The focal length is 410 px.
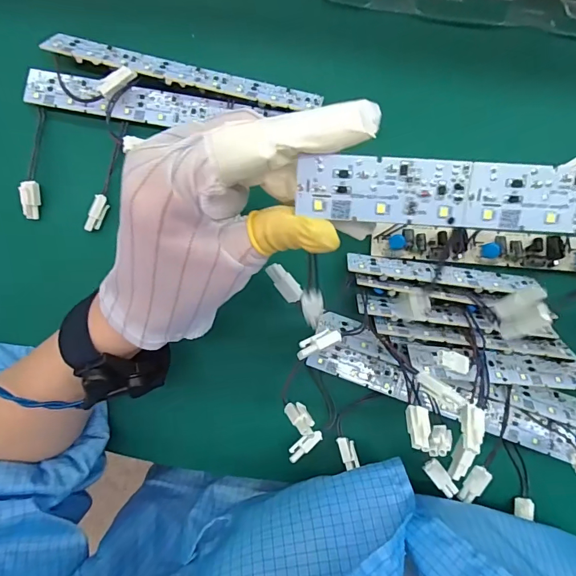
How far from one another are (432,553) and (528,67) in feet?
1.070

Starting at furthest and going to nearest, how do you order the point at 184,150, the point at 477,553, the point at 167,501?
the point at 167,501, the point at 477,553, the point at 184,150

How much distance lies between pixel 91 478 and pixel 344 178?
285 millimetres

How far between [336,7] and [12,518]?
0.372 metres

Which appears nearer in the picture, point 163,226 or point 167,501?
point 163,226

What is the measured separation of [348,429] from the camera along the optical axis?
0.287 m

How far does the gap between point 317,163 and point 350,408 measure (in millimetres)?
192

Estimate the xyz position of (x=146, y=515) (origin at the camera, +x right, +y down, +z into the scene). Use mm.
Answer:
(-101, 162, 294)

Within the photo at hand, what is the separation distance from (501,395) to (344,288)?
12.4 cm

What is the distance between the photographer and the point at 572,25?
10.83 inches

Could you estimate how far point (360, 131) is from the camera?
0.142 metres

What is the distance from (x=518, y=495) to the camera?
0.288 m

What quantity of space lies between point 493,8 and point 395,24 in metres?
0.064

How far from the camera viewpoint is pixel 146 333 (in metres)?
0.191

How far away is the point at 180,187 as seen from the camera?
0.477 ft

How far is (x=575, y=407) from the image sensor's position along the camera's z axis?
10.89 inches

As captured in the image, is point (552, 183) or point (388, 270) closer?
point (552, 183)

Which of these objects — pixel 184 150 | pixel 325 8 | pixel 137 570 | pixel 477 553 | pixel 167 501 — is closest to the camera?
pixel 184 150

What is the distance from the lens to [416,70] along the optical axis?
0.319 meters

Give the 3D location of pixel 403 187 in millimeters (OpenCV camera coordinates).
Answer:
(43, -38, 154)

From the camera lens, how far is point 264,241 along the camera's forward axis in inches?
6.37

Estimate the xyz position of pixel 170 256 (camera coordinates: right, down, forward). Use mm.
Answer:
(-46, -12, 161)
